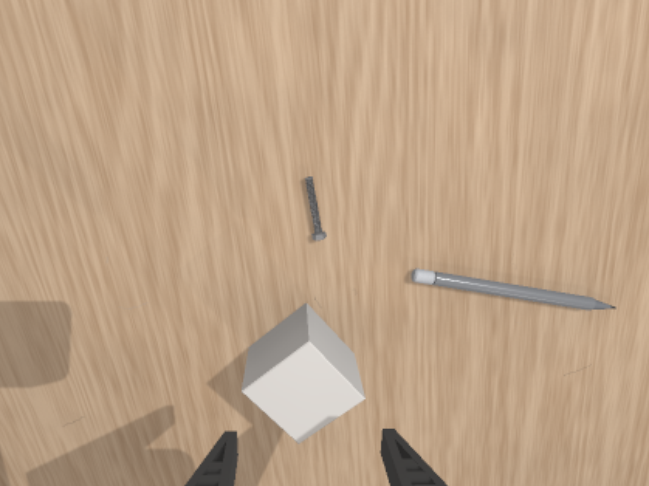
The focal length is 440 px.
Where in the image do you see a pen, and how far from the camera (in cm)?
[507,290], 23.3 cm

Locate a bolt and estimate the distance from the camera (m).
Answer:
[315, 211], 0.215 m

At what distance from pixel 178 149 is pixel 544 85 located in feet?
0.547

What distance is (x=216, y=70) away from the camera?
0.650ft

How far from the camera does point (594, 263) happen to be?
24.0 centimetres

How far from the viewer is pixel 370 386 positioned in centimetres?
25.3

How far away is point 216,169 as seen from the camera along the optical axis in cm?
21.0

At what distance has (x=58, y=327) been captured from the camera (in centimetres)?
22.8

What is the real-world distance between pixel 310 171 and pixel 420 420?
162 mm

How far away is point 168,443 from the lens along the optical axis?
25.6 cm

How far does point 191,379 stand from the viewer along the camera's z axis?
9.60 inches

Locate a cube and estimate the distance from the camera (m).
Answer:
(302, 375), 0.200 m

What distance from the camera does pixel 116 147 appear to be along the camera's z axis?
0.669ft

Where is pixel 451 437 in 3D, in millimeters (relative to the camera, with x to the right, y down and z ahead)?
(76, 119, 268)

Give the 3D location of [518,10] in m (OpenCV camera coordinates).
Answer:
(0.079, -0.096, 0.201)
